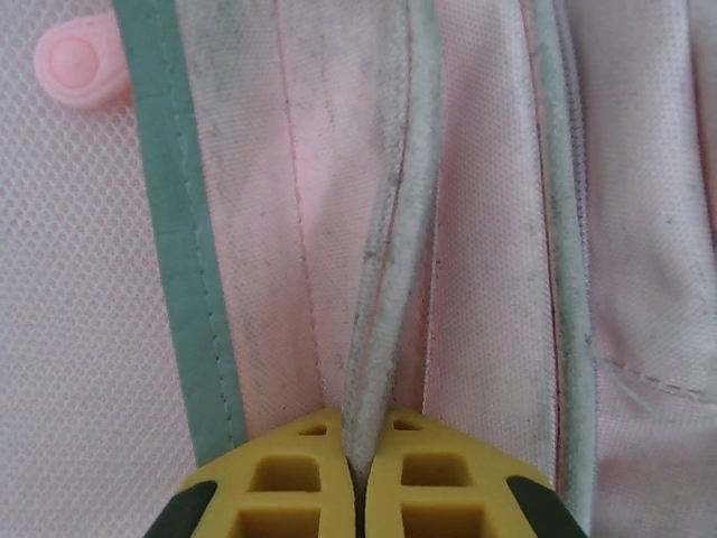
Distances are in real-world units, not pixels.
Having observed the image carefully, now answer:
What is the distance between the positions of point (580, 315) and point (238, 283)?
6.5cm

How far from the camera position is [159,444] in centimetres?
8.3

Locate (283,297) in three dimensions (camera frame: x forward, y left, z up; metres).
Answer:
(0.083, 0.013, -0.006)

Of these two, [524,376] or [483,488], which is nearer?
[483,488]

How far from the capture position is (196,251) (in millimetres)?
75

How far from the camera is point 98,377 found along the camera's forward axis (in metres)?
0.080

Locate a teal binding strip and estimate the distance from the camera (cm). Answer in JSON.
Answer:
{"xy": [185, 280], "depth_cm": 7.5}

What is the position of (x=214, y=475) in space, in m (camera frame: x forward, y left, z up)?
(0.065, 0.021, -0.032)

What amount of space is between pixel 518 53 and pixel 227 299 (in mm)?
69

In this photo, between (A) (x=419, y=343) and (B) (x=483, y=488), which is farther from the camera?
(A) (x=419, y=343)

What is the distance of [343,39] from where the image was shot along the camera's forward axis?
77 millimetres

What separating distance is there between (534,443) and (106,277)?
3.36 inches

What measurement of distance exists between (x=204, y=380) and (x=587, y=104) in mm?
97

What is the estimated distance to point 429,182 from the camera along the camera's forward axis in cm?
7.3

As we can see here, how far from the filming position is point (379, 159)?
0.076 metres

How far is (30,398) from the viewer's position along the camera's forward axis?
0.254ft

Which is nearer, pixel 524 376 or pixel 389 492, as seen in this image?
pixel 389 492

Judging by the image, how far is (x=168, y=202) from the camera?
0.073 metres
